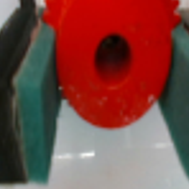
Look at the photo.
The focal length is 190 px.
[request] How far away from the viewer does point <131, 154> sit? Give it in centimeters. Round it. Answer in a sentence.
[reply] The depth of point <131, 154> is 28 centimeters.
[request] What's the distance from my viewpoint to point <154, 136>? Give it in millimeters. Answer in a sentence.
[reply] The depth of point <154, 136> is 272 millimeters.
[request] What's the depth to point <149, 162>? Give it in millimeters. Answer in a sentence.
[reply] Point <149, 162> sits 282 millimeters from the camera.
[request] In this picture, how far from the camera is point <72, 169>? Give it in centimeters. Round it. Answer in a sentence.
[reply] Relative to the camera, point <72, 169> sits at a depth of 28 centimeters.
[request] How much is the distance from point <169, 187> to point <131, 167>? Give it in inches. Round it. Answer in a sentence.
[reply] From point <169, 187> to point <131, 167> it is 4 inches.
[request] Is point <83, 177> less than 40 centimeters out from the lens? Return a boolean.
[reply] True
